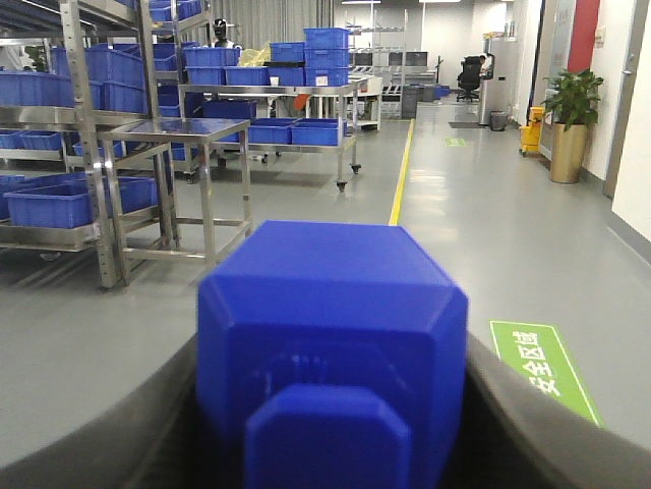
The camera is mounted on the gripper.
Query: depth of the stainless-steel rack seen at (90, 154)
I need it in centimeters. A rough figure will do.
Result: It's about 227 centimeters away.
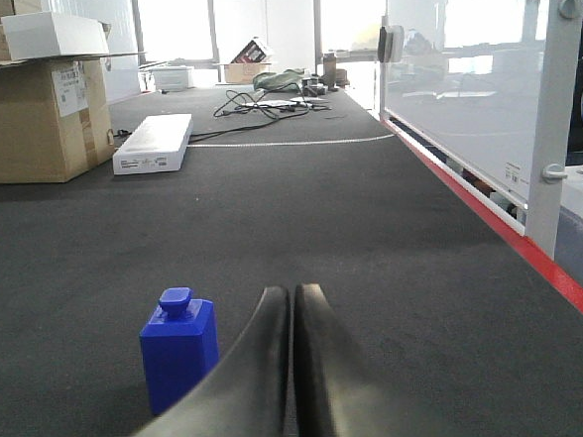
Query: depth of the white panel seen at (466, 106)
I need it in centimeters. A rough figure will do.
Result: It's about 92 centimeters away.
